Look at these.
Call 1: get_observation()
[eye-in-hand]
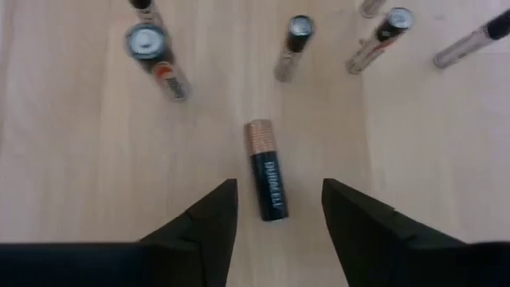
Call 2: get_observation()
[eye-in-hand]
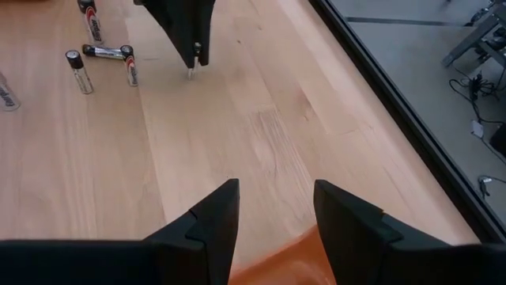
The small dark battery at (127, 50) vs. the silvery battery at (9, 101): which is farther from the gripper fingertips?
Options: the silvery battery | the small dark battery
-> the silvery battery
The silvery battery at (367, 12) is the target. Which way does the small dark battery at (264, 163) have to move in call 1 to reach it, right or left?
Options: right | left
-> right
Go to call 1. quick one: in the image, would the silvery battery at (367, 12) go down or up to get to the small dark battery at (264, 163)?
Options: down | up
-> down
